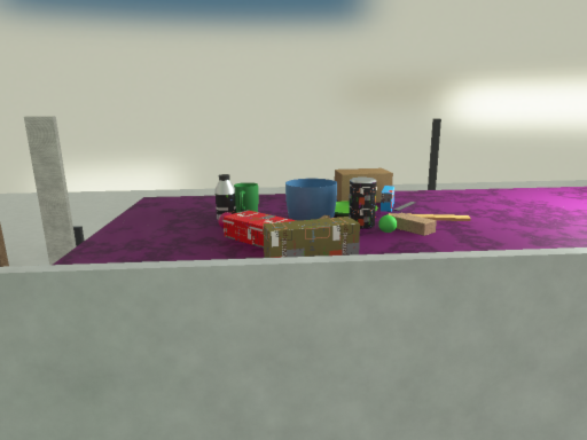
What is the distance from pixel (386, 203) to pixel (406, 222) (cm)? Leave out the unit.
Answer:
19.7
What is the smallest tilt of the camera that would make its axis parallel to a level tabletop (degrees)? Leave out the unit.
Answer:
15
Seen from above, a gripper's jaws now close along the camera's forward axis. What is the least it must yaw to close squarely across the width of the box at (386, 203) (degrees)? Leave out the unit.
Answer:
73
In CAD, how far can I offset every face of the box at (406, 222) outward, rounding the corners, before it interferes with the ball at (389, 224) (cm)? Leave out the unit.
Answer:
2.2
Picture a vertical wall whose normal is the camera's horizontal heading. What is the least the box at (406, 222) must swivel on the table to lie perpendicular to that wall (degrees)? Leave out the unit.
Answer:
38
